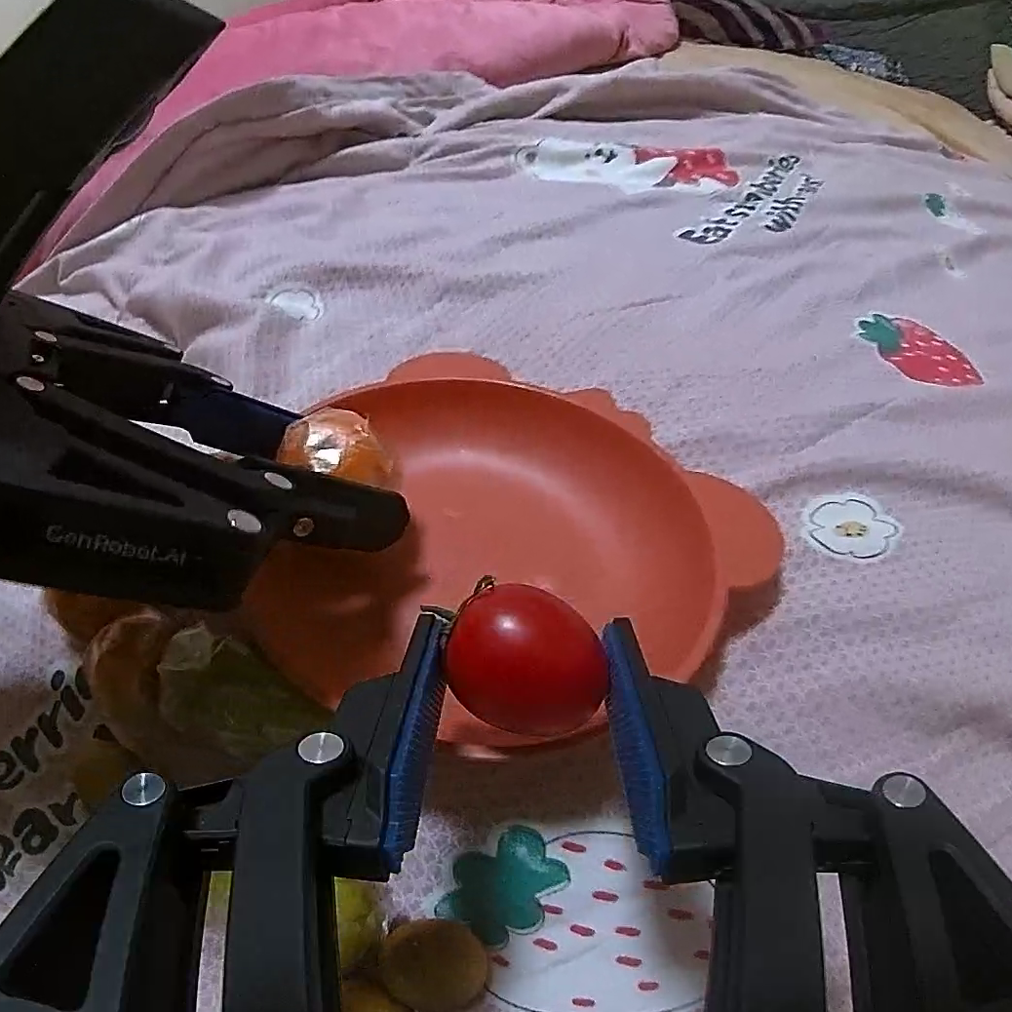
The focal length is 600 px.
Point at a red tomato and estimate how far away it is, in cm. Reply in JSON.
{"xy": [521, 657], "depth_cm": 10.8}
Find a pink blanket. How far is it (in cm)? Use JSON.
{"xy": [521, 6], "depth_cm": 60.1}
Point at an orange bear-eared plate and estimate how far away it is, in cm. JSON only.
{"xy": [554, 490], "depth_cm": 20.2}
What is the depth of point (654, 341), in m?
0.253
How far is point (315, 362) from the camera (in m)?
0.254
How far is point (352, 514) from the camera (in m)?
0.149
